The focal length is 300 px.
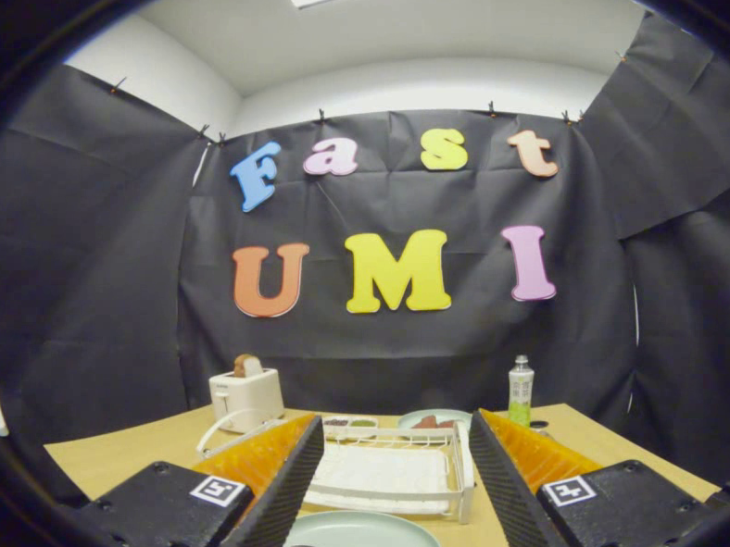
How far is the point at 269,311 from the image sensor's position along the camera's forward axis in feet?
3.39

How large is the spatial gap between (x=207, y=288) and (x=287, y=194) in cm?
52.3

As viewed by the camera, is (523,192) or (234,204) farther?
(234,204)

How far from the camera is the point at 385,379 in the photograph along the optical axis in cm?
91.9

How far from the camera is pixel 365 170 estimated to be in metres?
1.10

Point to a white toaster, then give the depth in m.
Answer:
[246, 396], 0.612 m

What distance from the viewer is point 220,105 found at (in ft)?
4.53

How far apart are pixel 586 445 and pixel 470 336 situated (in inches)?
22.28

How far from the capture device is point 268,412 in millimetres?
687

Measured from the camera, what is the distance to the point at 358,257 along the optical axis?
103.2 centimetres

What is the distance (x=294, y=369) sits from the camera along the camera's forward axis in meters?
0.97

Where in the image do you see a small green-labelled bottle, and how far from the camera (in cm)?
[521, 390], 56.8 cm

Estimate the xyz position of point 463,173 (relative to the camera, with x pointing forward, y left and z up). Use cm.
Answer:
(104.2, -36.3, 44.9)

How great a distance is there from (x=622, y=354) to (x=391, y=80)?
1851mm

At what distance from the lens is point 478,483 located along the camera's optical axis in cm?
32.9

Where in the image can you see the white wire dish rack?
(392, 468)

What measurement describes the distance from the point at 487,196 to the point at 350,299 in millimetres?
656

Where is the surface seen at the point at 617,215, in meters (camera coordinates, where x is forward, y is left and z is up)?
(0.843, -0.980, 0.304)

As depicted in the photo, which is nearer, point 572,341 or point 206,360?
point 572,341

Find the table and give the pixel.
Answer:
(114, 459)
